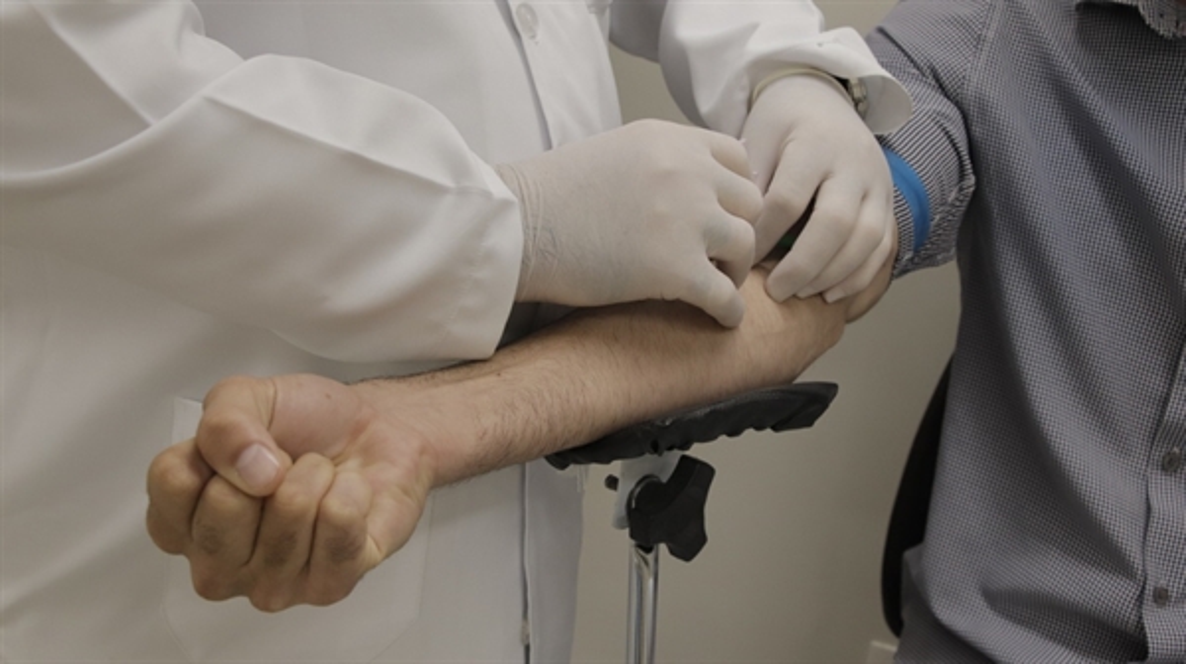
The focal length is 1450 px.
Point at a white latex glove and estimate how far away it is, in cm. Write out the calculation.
Position in the image: (637, 220)
Opposite edges: (524, 220), (756, 218)
Apparent size = √((756 - 524)² + (220 - 218)²) = 232 px
Real size ≈ 12.0 cm
Depth = focal length · real size / apparent size = 1450 · 12.0 / 232 = 75.0 cm
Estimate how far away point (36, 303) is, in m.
0.71
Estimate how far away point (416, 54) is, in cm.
76.0
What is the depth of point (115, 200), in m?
0.64
